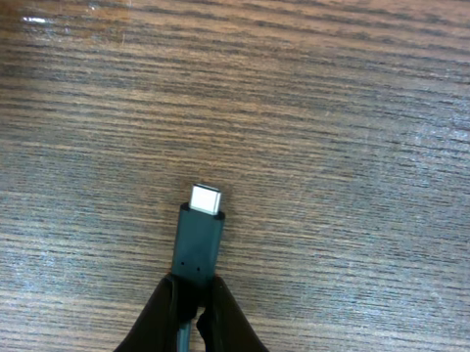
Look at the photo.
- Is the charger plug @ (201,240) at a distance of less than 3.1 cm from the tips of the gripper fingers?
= yep
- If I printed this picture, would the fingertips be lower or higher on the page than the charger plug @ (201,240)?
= lower
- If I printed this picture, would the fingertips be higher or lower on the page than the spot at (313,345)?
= higher
